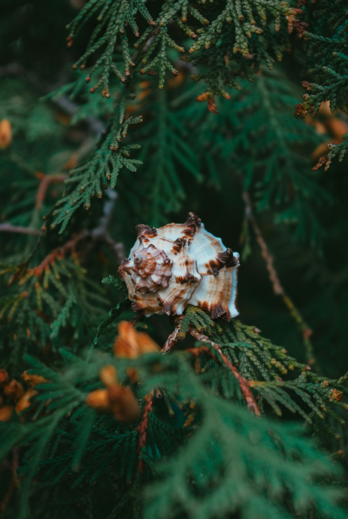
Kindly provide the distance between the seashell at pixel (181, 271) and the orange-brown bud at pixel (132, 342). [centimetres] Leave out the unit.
3.7
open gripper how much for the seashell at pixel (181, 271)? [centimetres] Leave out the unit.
4.3
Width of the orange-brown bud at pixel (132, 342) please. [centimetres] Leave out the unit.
0.9
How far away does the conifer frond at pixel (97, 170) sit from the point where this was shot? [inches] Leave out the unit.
8.0
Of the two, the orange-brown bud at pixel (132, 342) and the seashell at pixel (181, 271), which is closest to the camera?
orange-brown bud
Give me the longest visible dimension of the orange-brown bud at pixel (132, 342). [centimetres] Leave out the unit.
1.4
